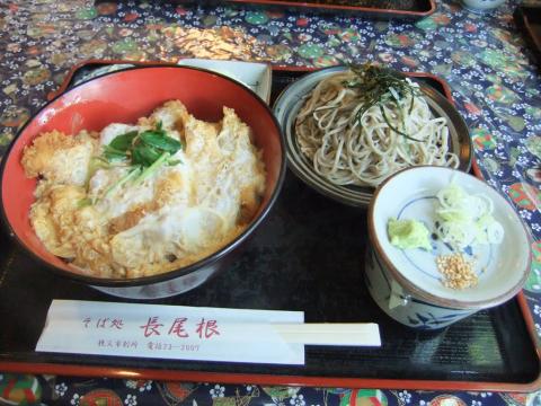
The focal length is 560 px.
Which one is closer to the lens, the point at [50, 121] or the chopstick, in this image?
chopstick

Which one is closer to the lens, the ceramic condiment cup or the point at [365, 108], in this image?
ceramic condiment cup

camera to the green garnish at [135, 157] distance pls
Report lengths in centimetres.
34.0

How far is the point at [85, 148] from me, looking through this camera (centimetres)?
35.4

